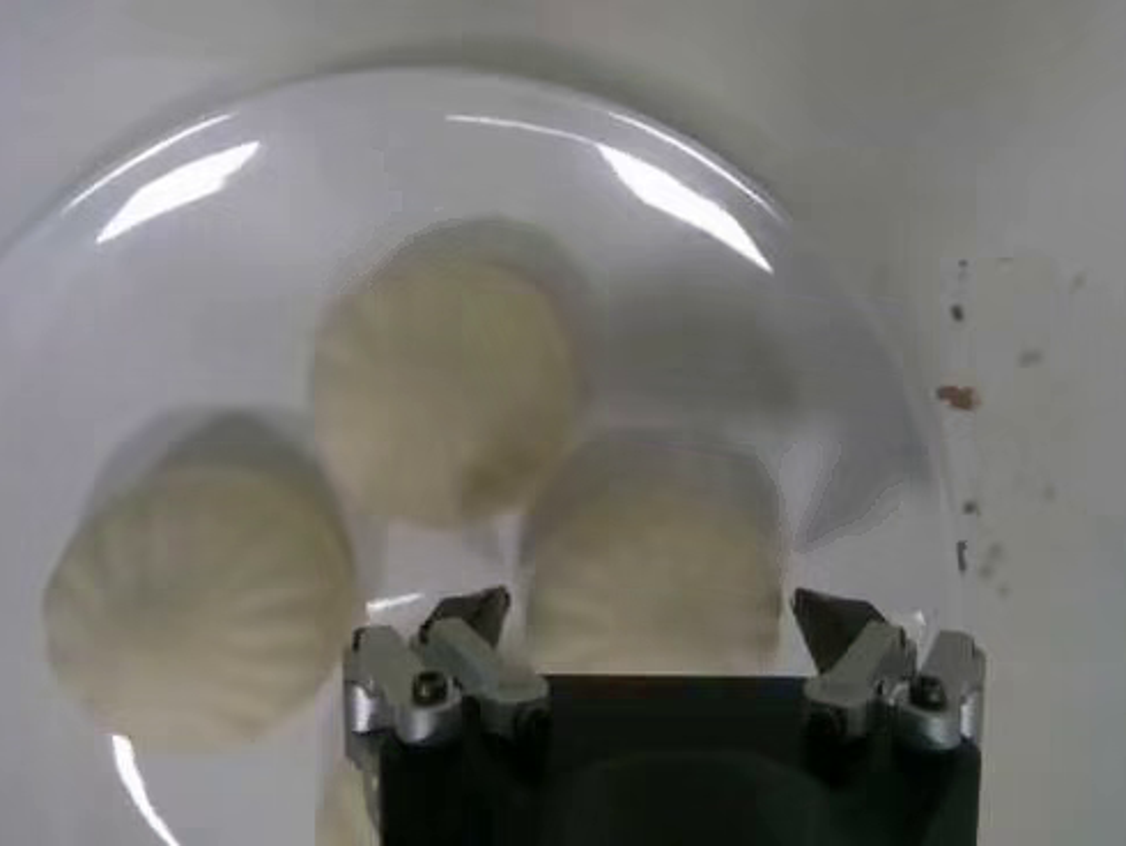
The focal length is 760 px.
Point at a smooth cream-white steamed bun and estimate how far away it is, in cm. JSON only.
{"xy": [198, 601], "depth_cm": 21.2}
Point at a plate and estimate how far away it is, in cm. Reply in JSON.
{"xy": [127, 336], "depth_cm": 22.2}
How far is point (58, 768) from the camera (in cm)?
22.0
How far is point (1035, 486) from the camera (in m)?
0.265
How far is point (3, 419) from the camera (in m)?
0.214
